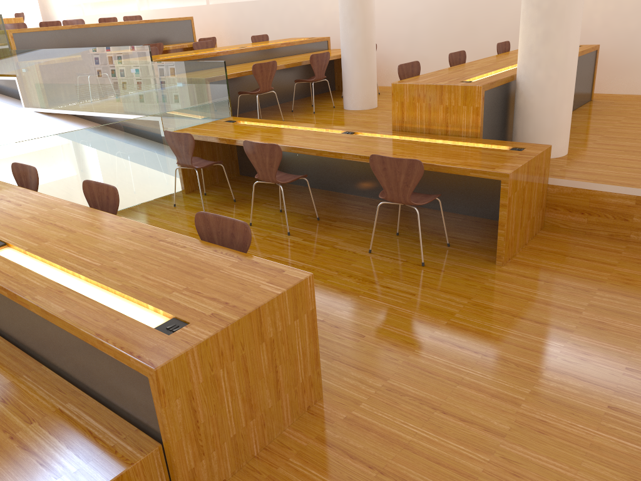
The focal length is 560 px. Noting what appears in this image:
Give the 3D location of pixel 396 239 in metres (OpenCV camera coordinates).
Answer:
(0.55, -0.01, 3.99)

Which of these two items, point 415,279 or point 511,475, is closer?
point 511,475

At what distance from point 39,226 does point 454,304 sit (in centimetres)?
229

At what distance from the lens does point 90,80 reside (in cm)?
678

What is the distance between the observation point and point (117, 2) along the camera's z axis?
12431mm

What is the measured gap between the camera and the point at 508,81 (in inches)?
171

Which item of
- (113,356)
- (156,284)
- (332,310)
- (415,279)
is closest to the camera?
(113,356)

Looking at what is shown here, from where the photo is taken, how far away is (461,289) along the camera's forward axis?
3.25m

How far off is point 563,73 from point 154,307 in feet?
11.4

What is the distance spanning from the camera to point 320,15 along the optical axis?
8.95 meters

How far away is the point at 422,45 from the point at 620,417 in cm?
683

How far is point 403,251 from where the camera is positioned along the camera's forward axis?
3.80m

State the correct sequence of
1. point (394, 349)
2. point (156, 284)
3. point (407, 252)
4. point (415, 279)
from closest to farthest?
point (156, 284), point (394, 349), point (415, 279), point (407, 252)

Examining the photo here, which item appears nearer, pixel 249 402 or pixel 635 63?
pixel 249 402

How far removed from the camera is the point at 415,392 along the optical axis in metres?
2.42

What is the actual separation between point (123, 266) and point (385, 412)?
128cm

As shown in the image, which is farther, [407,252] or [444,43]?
[444,43]

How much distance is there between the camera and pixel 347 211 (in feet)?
15.1

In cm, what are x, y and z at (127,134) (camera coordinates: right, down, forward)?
(-171, -94, 491)

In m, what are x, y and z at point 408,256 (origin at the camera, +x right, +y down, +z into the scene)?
(0.59, 0.11, 3.72)

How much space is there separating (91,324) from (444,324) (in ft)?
5.74

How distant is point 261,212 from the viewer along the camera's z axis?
15.5ft

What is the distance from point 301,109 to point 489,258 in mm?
4188
